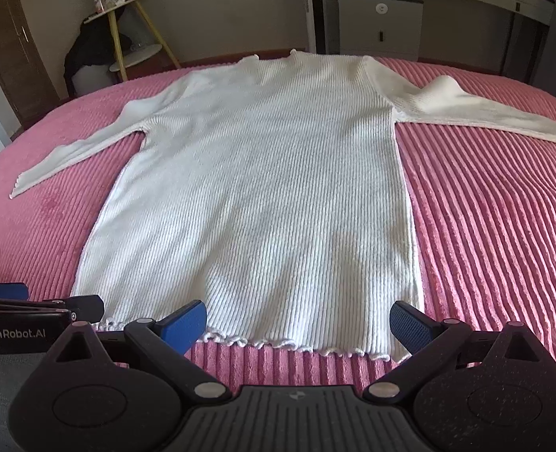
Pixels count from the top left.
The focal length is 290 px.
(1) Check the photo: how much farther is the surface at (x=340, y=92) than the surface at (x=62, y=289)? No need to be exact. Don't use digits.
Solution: Fourteen centimetres
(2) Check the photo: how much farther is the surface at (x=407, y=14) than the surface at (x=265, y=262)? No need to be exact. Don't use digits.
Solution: Seventy-two centimetres
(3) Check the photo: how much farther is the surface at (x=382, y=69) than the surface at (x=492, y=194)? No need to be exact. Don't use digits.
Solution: Seventeen centimetres
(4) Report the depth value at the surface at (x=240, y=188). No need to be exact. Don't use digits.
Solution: Thirty-three centimetres
